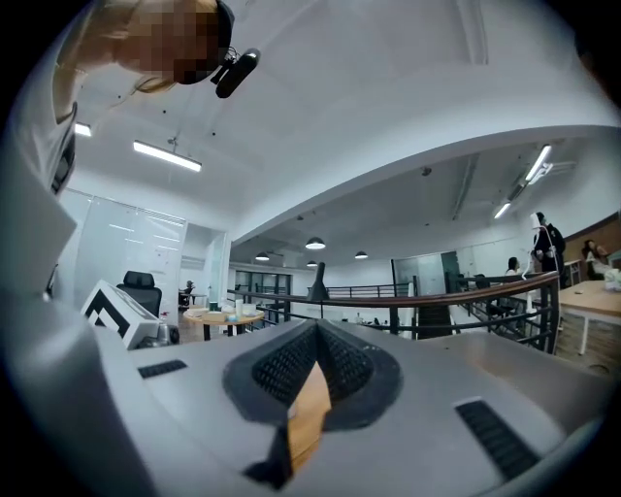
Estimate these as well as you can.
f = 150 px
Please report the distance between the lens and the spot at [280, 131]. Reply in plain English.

About 7.2 feet.

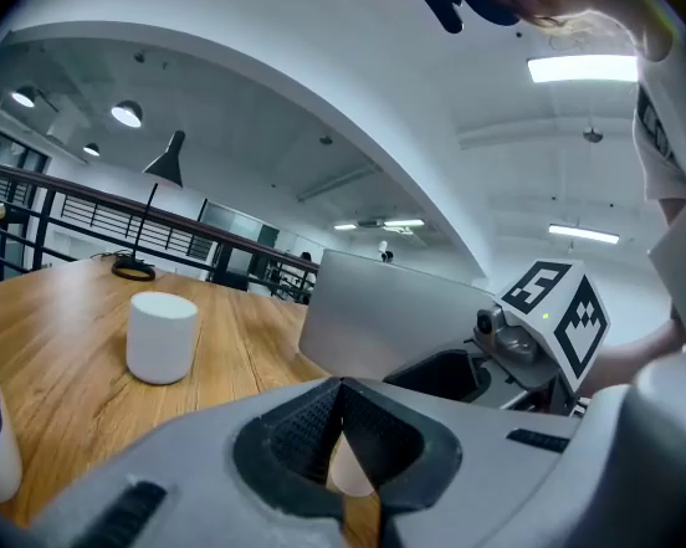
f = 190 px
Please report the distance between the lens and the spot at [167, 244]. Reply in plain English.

About 14.8 feet.

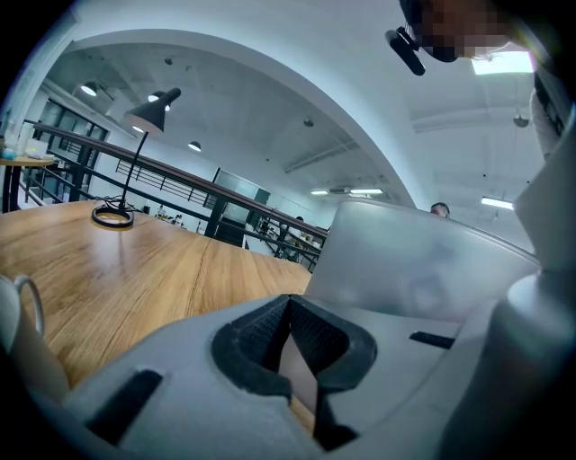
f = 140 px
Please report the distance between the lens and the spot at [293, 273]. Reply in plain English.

About 1.9 feet.

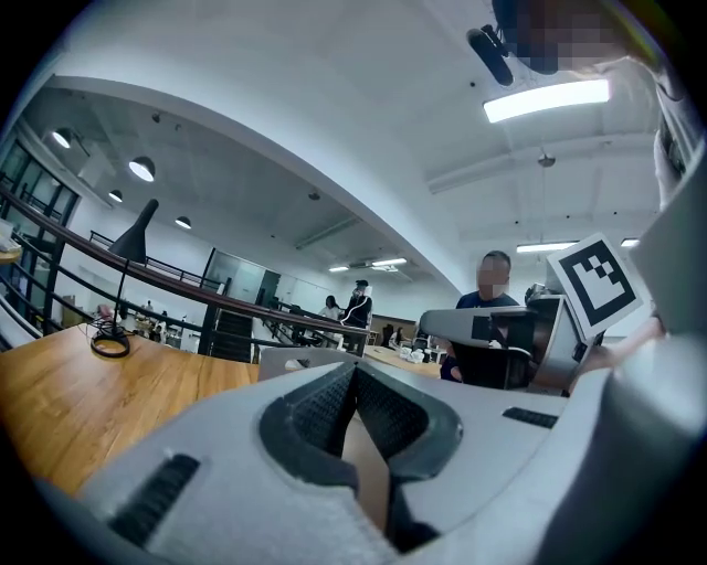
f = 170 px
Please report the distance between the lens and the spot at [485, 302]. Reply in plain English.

About 3.0 feet.

